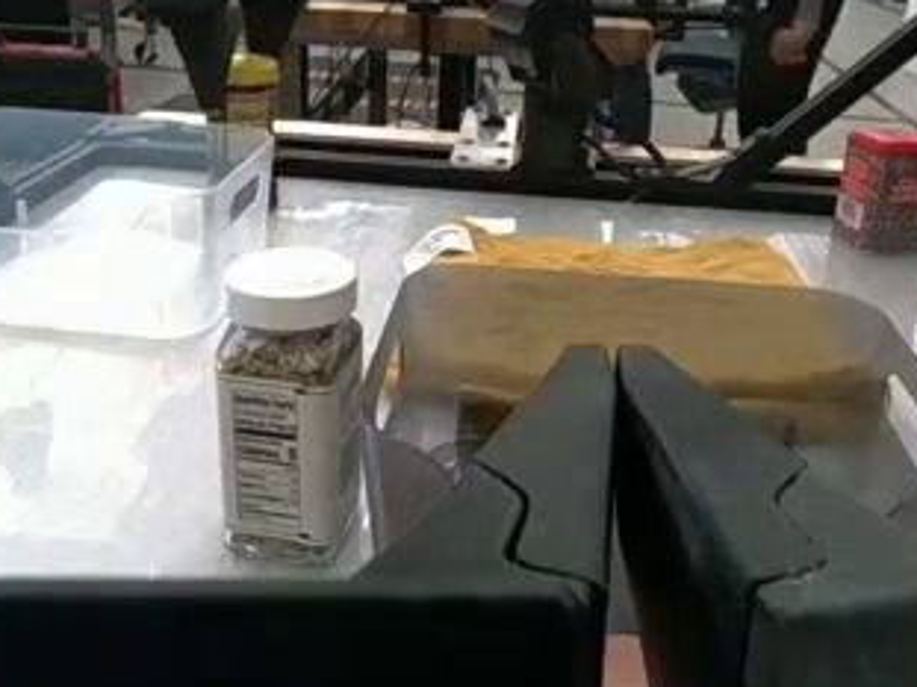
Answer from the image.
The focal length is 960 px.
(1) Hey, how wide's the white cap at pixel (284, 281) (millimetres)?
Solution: 41 millimetres
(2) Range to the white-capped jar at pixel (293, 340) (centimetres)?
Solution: 31.6 centimetres
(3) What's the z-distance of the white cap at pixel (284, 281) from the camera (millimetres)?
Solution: 317 millimetres
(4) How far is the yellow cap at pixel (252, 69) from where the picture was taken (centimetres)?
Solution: 57.7 centimetres
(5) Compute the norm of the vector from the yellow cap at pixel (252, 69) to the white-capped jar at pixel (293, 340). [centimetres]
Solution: 30.7 centimetres
